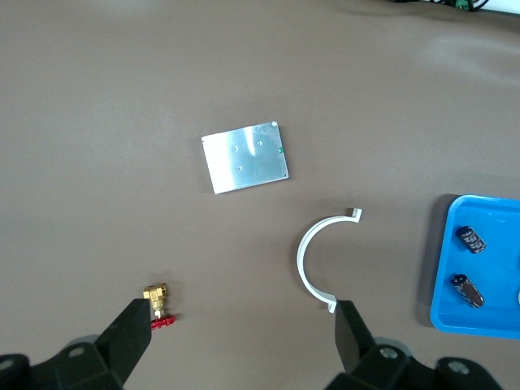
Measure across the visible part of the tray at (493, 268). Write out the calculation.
Actual size ≈ 26.2 cm
Edge pixels: (474, 334), (487, 197)
Size in the image = √((487 − 474)² + (334 − 197)²) = 138 px
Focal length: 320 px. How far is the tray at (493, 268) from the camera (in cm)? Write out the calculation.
Depth = focal length × actual size ÷ size in the image = 320 × 26.2 ÷ 138 = 60.8 cm
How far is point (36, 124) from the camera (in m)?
0.548
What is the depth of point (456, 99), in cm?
58.2
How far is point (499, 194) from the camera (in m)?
0.602
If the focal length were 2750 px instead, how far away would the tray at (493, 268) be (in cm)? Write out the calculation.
Depth = focal length × actual size ÷ size in the image = 2750 × 26.2 ÷ 138 = 522.1 cm
